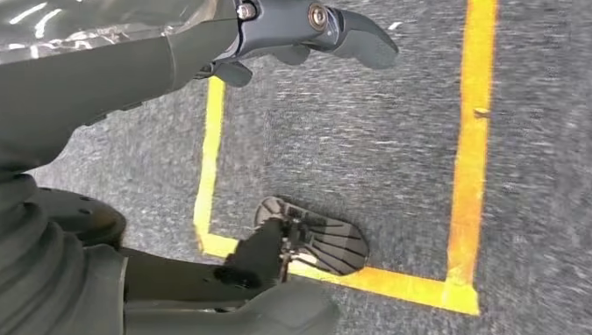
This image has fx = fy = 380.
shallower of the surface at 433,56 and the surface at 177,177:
The surface at 433,56.
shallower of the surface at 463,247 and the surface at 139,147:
The surface at 463,247.
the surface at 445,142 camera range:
72.0 cm.
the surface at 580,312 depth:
65.2 cm.
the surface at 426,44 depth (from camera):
72.6 cm.
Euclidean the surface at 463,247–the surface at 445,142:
20.1 cm.
